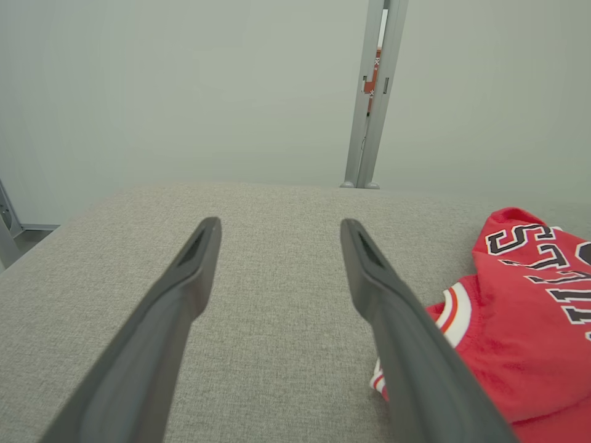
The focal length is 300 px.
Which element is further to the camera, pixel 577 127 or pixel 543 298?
pixel 577 127

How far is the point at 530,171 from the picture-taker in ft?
2.692

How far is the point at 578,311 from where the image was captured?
0.218m

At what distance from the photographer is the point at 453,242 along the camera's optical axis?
350mm

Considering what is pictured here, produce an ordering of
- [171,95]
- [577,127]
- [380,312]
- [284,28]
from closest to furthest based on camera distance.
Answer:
1. [380,312]
2. [284,28]
3. [171,95]
4. [577,127]

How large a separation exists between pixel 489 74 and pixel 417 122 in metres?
0.177

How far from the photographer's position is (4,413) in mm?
172

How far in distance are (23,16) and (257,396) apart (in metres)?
0.882

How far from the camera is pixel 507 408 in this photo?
0.167 meters

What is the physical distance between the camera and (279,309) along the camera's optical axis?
0.836ft

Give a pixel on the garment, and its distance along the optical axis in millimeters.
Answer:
(554, 326), 205 millimeters

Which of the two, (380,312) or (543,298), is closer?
(380,312)

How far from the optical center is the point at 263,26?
2.046ft

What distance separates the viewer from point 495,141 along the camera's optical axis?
0.774 m

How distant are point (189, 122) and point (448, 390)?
2.530ft

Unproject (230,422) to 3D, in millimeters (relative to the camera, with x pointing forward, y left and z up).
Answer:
(186, 40, -125)

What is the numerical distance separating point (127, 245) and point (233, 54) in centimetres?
51.5

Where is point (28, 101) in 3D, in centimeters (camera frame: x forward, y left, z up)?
(66.2, 65.3, 29.3)
